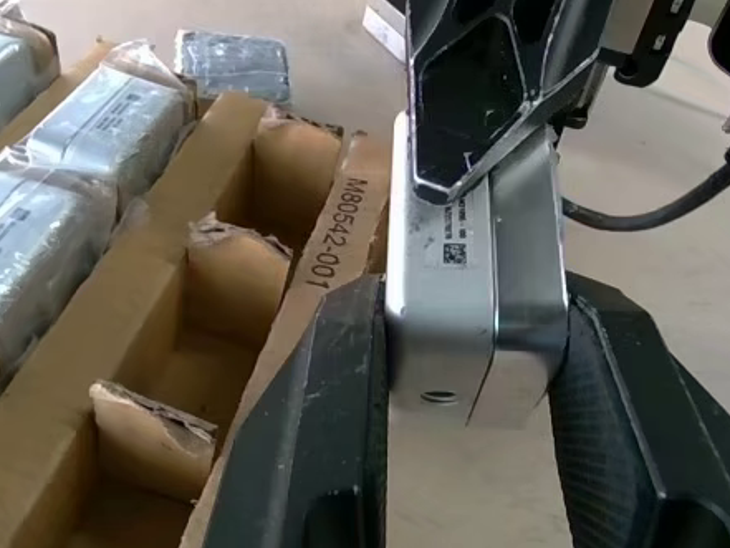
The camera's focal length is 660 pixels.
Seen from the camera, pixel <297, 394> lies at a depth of seven centimetres.
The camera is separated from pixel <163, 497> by fifteen centimetres.
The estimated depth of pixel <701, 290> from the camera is twenty-four centimetres.
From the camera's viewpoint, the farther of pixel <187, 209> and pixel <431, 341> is pixel <187, 209>.
